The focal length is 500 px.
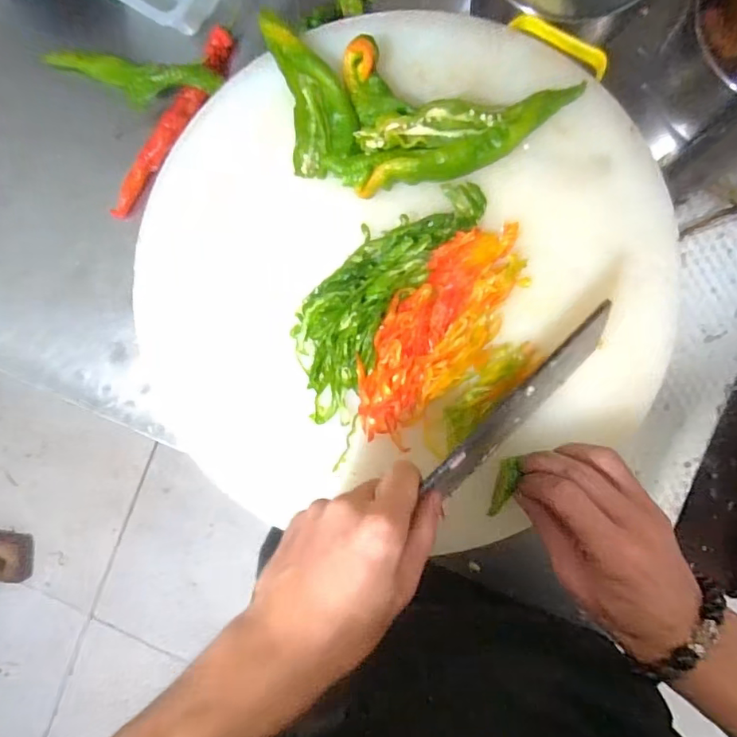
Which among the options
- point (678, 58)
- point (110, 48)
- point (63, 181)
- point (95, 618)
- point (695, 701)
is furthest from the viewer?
point (95, 618)

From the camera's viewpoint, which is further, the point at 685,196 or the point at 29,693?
the point at 29,693

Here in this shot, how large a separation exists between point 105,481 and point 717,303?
1416 millimetres

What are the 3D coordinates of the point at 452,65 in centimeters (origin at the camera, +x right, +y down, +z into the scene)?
(6.5, -23.5, 39.3)

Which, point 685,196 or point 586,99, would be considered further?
point 685,196

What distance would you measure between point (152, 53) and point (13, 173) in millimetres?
231

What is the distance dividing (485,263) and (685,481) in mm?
298

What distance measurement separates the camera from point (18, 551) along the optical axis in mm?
1403

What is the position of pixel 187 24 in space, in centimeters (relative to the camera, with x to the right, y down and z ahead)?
(-18.2, -34.5, 50.3)

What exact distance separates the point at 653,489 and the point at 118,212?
0.602 meters

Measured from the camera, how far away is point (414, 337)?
372 millimetres

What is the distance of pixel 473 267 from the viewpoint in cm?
38.0

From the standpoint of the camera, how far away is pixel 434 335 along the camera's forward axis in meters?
0.372

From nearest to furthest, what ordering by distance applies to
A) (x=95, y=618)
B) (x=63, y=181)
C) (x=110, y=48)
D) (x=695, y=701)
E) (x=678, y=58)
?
(x=695, y=701) → (x=678, y=58) → (x=63, y=181) → (x=110, y=48) → (x=95, y=618)

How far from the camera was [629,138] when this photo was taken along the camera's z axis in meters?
0.374

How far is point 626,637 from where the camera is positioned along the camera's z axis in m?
0.299

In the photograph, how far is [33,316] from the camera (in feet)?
1.762

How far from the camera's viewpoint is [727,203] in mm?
477

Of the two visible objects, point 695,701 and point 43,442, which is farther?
point 43,442

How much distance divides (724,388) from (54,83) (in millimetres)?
762

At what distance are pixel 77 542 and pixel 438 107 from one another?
5.087 ft

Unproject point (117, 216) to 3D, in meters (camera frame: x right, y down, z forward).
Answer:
(-0.262, -0.159, 0.520)

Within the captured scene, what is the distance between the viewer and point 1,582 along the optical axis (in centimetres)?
135.7
